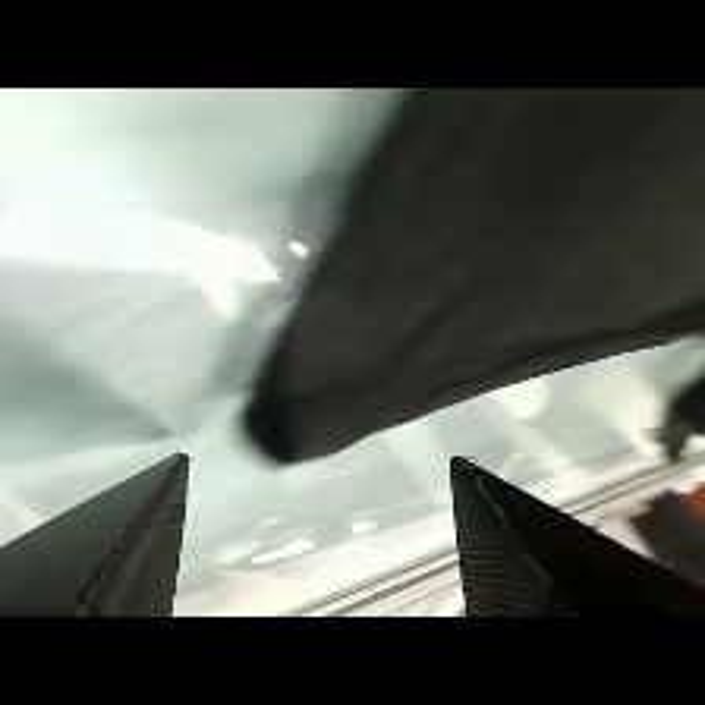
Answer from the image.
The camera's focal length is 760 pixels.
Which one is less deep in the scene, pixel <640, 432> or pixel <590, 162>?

pixel <590, 162>

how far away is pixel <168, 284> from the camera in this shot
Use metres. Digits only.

0.14

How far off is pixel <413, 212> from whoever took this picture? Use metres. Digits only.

0.17

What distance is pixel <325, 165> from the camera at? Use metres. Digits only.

0.14

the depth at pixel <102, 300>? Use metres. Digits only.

0.14

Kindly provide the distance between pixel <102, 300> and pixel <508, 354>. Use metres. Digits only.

0.16

